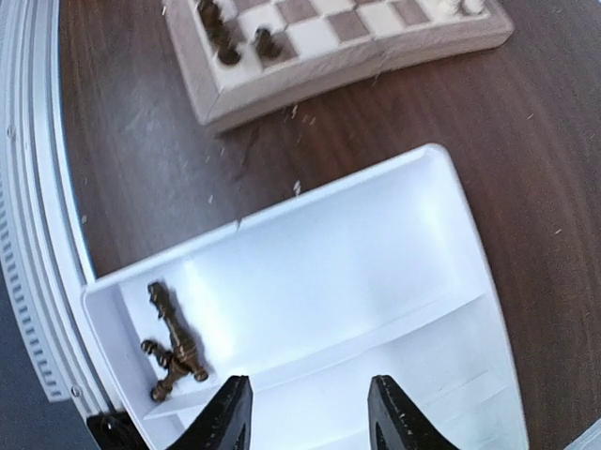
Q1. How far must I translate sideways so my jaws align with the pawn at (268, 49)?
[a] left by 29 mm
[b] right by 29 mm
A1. a

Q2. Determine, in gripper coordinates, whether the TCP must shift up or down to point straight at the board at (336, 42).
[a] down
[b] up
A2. b

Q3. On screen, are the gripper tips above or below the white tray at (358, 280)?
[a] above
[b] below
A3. b

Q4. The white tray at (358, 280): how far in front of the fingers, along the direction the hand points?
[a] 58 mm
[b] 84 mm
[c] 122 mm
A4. c

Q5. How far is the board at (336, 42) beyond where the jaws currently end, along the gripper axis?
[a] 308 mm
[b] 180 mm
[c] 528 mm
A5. b

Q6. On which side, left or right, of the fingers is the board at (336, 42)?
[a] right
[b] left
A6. a

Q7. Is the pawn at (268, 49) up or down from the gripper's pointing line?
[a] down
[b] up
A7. b

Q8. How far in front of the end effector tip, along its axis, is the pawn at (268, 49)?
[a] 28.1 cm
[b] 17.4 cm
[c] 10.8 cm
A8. b

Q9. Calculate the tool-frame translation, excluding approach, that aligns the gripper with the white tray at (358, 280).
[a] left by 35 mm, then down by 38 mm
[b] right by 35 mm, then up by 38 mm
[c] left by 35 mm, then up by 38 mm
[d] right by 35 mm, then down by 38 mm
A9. d

